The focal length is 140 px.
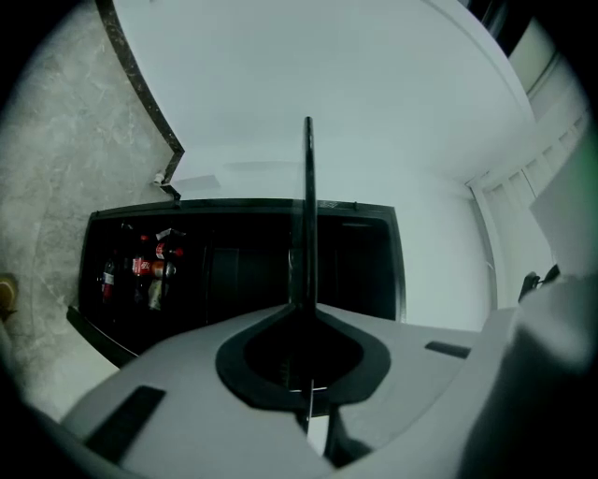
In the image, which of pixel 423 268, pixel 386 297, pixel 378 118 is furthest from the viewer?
pixel 423 268

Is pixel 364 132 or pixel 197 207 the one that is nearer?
pixel 197 207

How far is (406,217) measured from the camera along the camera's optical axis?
79.3 cm

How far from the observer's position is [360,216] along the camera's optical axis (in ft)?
0.948

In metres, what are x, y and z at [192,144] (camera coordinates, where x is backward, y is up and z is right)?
(-0.689, 0.608, -0.700)

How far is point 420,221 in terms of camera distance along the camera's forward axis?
31.52 inches

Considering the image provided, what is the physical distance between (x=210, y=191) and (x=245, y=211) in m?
0.645

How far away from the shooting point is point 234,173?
72.9cm

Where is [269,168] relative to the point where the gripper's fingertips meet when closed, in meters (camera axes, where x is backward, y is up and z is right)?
(-0.649, 0.451, -0.180)

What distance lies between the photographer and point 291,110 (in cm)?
57.0

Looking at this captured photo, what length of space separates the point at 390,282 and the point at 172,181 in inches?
44.37

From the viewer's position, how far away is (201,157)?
716mm

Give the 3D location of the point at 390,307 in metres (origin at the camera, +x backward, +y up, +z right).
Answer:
(-0.244, -0.144, 0.186)

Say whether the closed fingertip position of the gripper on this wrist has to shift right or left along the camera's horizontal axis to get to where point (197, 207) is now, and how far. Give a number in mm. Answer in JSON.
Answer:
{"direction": "left", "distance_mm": 232}

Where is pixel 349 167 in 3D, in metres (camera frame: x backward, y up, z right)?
(-0.813, 0.441, 0.320)

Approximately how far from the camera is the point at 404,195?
2.719ft

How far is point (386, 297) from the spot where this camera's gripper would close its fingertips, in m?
0.243

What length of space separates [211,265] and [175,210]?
296 mm

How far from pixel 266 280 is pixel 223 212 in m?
0.319

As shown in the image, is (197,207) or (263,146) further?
(263,146)

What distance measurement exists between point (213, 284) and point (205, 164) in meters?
0.709

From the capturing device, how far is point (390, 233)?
276mm

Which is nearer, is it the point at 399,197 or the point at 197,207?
the point at 197,207

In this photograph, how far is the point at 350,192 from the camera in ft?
2.577

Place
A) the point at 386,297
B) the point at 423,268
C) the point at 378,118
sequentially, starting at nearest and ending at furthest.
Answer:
the point at 386,297 < the point at 378,118 < the point at 423,268

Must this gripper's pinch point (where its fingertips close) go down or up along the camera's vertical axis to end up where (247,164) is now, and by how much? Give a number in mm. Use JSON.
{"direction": "up", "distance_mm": 483}

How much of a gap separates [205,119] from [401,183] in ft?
4.296
